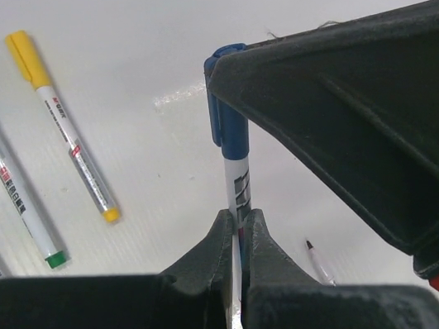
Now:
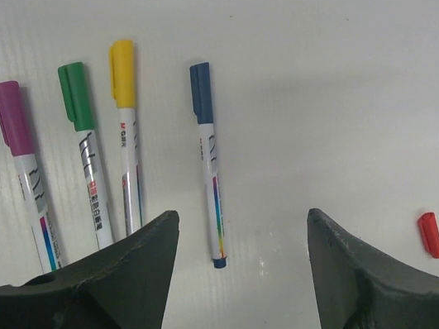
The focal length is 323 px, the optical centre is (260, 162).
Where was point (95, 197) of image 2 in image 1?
[9, 181]
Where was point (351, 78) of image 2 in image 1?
[233, 21]
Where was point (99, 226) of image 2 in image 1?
[23, 209]
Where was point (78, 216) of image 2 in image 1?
[0, 209]
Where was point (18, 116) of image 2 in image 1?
out of view
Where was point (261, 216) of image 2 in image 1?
[190, 161]
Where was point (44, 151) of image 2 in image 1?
out of view
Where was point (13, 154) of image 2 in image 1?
out of view
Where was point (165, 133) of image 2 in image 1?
[68, 109]
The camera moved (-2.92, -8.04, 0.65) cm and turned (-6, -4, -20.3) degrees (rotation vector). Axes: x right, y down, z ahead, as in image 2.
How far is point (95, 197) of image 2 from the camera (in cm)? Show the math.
Same point in image 1: (9, 181)
Lens distortion: small
With the camera's turn undone = (9, 181) rotated by (6, 4, 20.3) degrees = (54, 66)
Parallax in y = 66 - 197 = -131 px
Pixels from centre = 66 - 162 = -96 px
Depth = (focal length · move down - pixels from centre · move ahead) / parallax = (323 · (-8.04) - (-96) · 0.65) / (-131) = (-2596.92 - (-62.4)) / (-131) = -2534.52 / (-131) = 19.3 cm
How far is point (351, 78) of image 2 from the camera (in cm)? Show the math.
Same point in image 1: (233, 21)
Lens distortion: small
With the camera's turn undone = (233, 21) rotated by (6, 4, 20.3) degrees = (314, -18)
Parallax in y = -18 - 78 = -96 px
Pixels from centre = -18 - 162 = -180 px
Depth = (focal length · move down - pixels from centre · move ahead) / parallax = (323 · (-8.04) - (-180) · 0.65) / (-96) = (-2596.92 - (-117)) / (-96) = -2479.92 / (-96) = 25.8 cm
